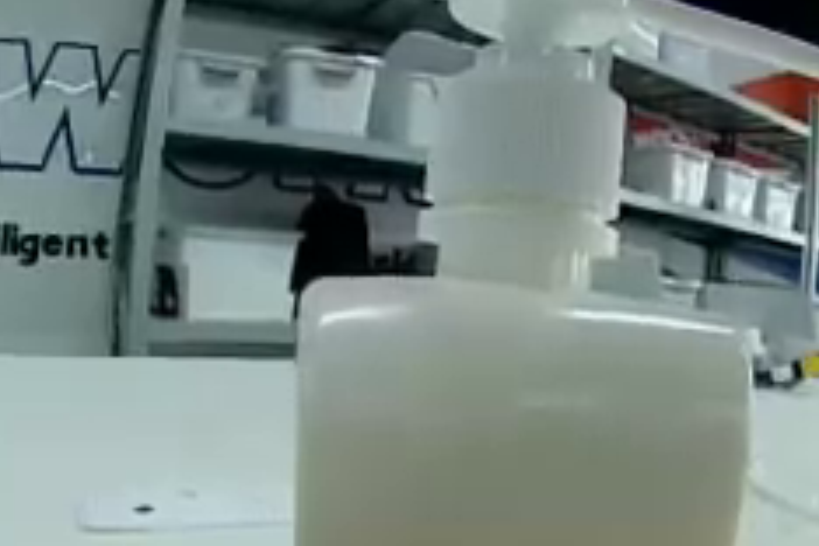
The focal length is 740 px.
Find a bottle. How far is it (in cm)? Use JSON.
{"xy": [519, 446], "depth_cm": 8.2}
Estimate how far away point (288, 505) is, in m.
0.367
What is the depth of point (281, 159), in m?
2.231
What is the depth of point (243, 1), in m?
2.229
